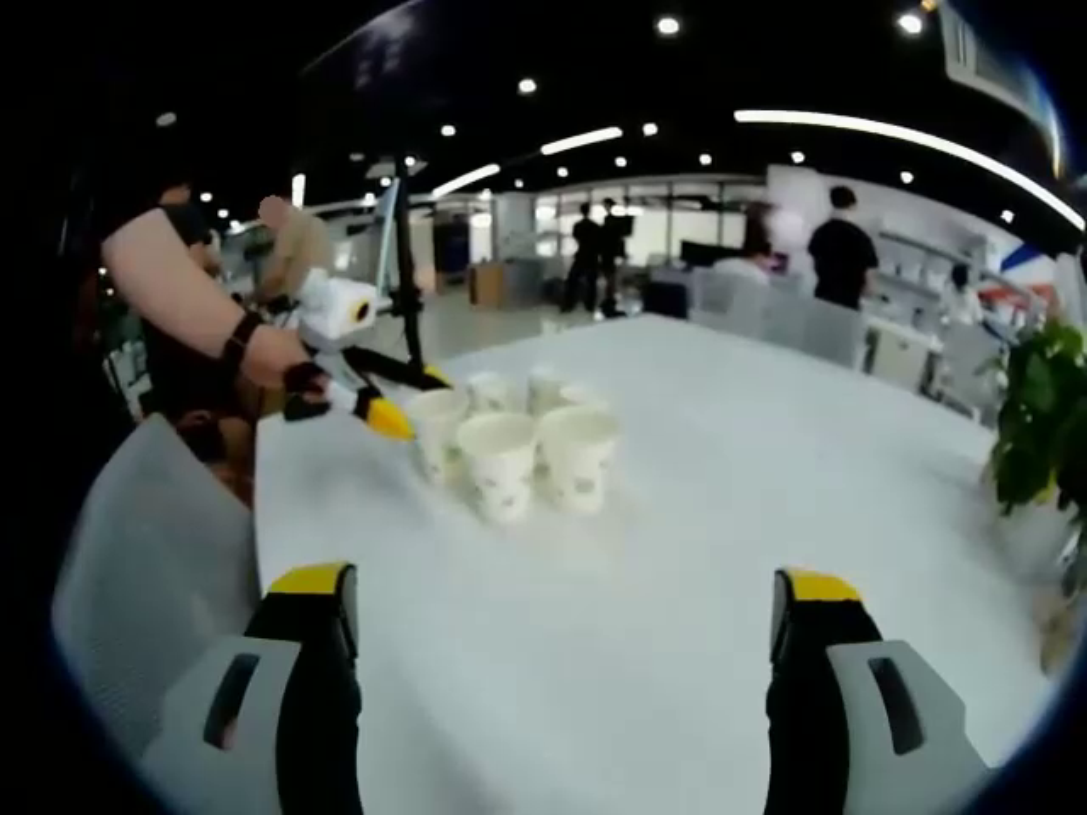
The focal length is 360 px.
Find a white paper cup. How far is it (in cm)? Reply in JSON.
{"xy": [496, 442], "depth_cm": 31.5}
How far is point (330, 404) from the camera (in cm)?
55.4
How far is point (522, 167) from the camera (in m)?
4.947
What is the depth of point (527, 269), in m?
5.028
